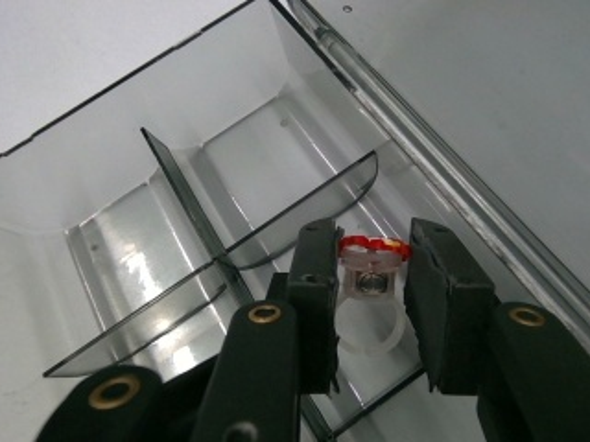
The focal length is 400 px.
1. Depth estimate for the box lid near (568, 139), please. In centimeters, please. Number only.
13.4
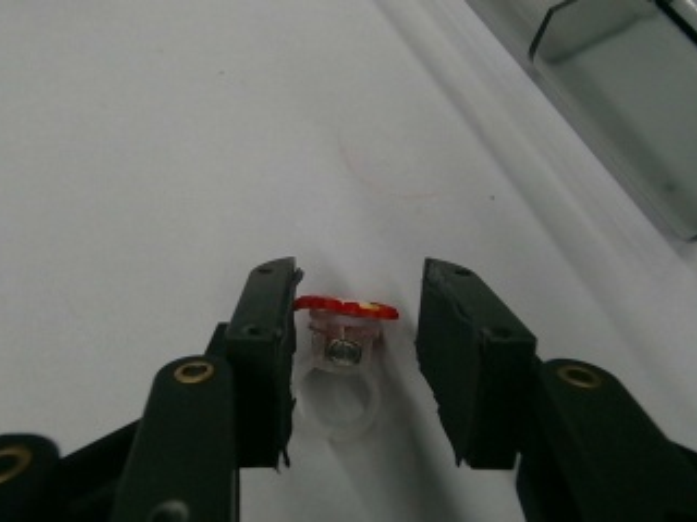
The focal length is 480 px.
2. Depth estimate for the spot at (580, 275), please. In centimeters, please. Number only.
12.2
